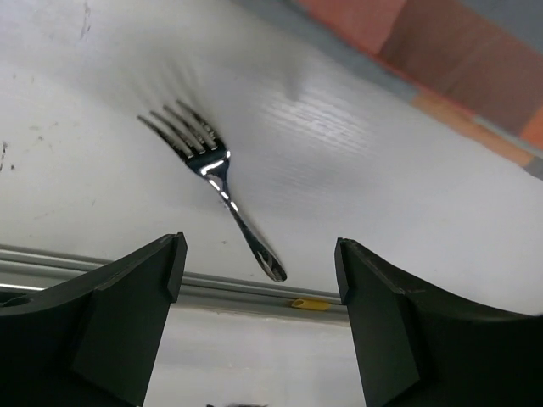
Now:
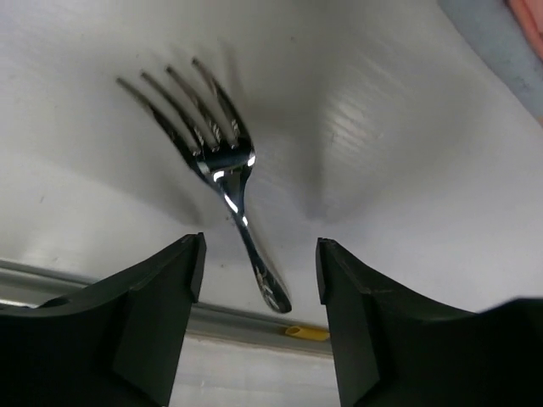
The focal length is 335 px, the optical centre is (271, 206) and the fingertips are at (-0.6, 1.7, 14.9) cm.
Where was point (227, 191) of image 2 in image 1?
[215, 180]
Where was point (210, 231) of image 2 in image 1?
[210, 214]
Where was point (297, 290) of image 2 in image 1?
[288, 259]
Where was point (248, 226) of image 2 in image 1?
[237, 209]
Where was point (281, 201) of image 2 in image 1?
[255, 184]
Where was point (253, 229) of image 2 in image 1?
[241, 209]
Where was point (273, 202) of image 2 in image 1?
[250, 185]
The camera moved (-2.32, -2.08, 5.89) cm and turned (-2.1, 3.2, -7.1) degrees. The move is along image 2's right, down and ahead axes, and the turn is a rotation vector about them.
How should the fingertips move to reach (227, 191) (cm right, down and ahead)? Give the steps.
Match in image 1: (215, 180)
Lens distortion: small
Corrected for the turn = (215, 180) rotated by (2.1, -3.2, 7.1) degrees = (200, 159)
Disparity in y = 159 - 191 = -32 px
Pixels from centre = 159 - 206 = -47 px
Depth = (focal length * move down - pixels from centre * move ahead) / disparity = (335 * (-2.08) - (-47) * 5.89) / (-32) = (-696.8 - (-276.83)) / (-32) = -419.97 / (-32) = 13.1 cm
Right of the camera = (x - centre x) * depth / focal length = (227 - 271) * 13.1 / 335 = -1.7 cm
Down from the camera = (y - centre y) * depth / focal length = (191 - 206) * 13.1 / 335 = -0.6 cm
Offset = (right, down, depth) - fingertips = (-1.7, -0.6, 13.1) - (-0.6, 1.7, 14.9) = (-1.1, -2.3, -1.8) cm
Between the fingers? no
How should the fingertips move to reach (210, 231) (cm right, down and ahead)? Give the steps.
Match in image 1: (210, 214)
Lens distortion: small
Corrected for the turn = (210, 214) rotated by (2.1, -3.2, 7.1) degrees = (191, 193)
Disparity in y = 193 - 231 = -38 px
Pixels from centre = 193 - 206 = -13 px
Depth = (focal length * move down - pixels from centre * move ahead) / disparity = (335 * (-2.08) - (-13) * 5.89) / (-38) = (-696.8 - (-76.57)) / (-38) = -620.23 / (-38) = 16.3 cm
Right of the camera = (x - centre x) * depth / focal length = (210 - 271) * 16.3 / 335 = -3.0 cm
Down from the camera = (y - centre y) * depth / focal length = (231 - 206) * 16.3 / 335 = 1.2 cm
Offset = (right, down, depth) - fingertips = (-3.0, 1.2, 16.3) - (-0.6, 1.7, 14.9) = (-2.4, -0.5, 1.4) cm
Between the fingers? maybe
